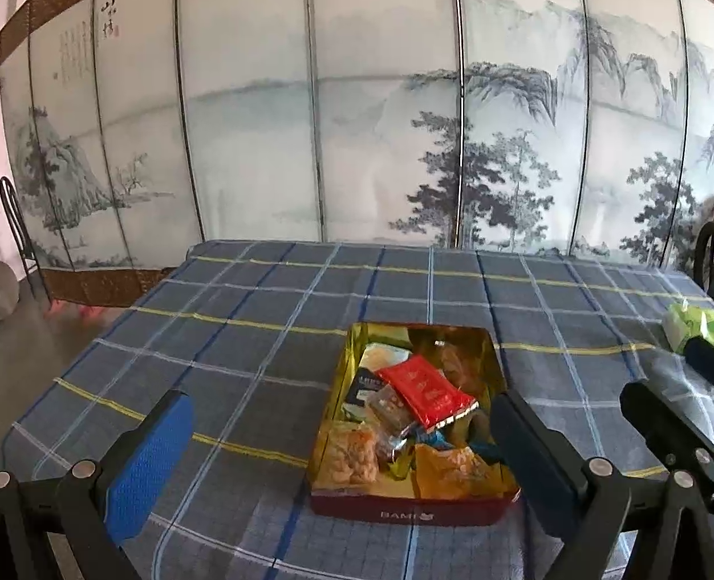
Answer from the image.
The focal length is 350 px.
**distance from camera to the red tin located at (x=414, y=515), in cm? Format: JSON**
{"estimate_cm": 23.7}

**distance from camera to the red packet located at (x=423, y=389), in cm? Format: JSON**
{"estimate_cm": 33.6}

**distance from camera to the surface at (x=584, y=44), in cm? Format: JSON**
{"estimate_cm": 80.1}

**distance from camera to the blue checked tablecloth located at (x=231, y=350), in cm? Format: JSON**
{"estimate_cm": 46.6}

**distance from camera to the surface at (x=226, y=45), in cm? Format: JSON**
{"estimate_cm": 94.3}

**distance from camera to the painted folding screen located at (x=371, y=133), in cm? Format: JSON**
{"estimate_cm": 107.7}

